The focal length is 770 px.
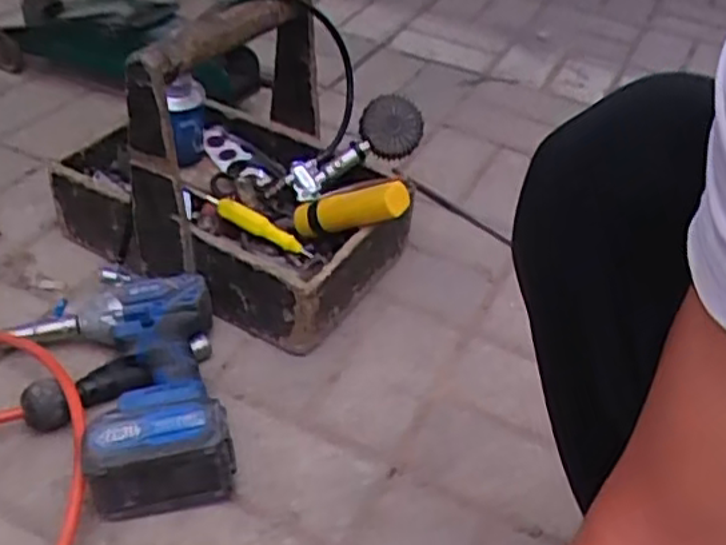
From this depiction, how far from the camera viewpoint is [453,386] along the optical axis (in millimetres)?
764

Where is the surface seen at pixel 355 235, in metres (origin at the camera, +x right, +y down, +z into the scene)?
(-0.007, -0.036, 0.764)

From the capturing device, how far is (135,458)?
0.591m

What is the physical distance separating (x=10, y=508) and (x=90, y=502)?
2.53 inches

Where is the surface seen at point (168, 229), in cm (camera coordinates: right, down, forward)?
(-18.7, -4.2, 74.2)

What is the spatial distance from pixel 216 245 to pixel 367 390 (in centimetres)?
20.3

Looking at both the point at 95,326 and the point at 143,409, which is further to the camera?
the point at 95,326

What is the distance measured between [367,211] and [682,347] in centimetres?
50.3

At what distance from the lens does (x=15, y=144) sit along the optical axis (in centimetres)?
96.5

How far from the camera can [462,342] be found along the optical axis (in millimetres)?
804

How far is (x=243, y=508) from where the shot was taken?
25.53 inches

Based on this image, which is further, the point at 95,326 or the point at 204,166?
the point at 204,166

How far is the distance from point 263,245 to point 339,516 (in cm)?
30.5

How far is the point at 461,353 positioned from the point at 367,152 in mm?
237

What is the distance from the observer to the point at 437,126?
1.138 metres

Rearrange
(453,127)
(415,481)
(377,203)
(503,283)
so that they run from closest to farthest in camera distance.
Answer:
(415,481) → (377,203) → (503,283) → (453,127)

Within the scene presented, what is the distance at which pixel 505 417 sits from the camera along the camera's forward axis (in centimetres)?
73.7

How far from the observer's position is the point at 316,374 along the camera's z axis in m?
0.756

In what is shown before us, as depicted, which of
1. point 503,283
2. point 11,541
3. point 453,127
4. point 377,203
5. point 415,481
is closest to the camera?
point 11,541

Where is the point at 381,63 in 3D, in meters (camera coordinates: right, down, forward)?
(0.030, -0.351, 1.296)

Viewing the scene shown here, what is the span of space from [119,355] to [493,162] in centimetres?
63.4

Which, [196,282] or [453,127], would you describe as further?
[453,127]

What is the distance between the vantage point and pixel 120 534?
62.4 centimetres
